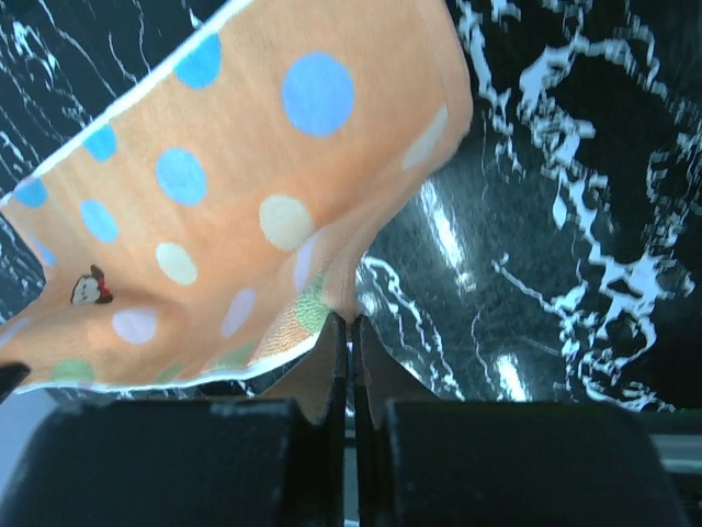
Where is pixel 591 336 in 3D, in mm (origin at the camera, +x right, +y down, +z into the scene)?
(137, 40, 248)

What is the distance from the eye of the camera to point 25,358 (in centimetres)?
39.4

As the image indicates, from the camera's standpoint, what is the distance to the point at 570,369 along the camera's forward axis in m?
0.27

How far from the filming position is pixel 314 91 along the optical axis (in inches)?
9.48

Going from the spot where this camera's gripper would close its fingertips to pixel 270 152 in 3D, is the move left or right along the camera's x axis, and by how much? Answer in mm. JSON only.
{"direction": "left", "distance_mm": 53}

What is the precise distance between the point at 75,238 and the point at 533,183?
0.43 m

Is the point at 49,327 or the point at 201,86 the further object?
the point at 49,327

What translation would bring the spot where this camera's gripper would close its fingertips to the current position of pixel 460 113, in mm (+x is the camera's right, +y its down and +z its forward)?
(54, -97, 65)

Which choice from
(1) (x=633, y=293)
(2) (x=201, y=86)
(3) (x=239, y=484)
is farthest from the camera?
(2) (x=201, y=86)

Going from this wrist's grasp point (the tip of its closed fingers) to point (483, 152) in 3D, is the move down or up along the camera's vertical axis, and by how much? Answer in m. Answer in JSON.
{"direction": "up", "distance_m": 0.079}

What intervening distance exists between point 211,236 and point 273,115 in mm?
123

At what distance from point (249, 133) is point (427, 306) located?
16.1cm

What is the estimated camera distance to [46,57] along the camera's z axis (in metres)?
0.32

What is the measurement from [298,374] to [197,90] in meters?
0.24

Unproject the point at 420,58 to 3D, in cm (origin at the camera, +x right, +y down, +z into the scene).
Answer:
(3.2, -10.2, 20.9)

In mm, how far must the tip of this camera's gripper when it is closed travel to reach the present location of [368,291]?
153

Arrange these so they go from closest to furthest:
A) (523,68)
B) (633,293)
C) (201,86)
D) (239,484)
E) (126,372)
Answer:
1. (239,484)
2. (523,68)
3. (633,293)
4. (201,86)
5. (126,372)

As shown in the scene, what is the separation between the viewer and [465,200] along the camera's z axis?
0.779 ft

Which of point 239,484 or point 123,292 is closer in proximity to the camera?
point 239,484

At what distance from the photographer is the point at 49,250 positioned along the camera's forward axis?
458 millimetres

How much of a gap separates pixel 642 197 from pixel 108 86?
0.34m

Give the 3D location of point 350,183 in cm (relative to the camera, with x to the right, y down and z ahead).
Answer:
(-0.3, -5.2, 26.4)

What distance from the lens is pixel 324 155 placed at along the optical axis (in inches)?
10.25

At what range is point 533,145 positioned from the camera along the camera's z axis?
0.21 m

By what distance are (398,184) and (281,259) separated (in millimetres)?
116

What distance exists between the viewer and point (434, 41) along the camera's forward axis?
0.20 metres

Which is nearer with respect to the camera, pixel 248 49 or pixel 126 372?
pixel 248 49
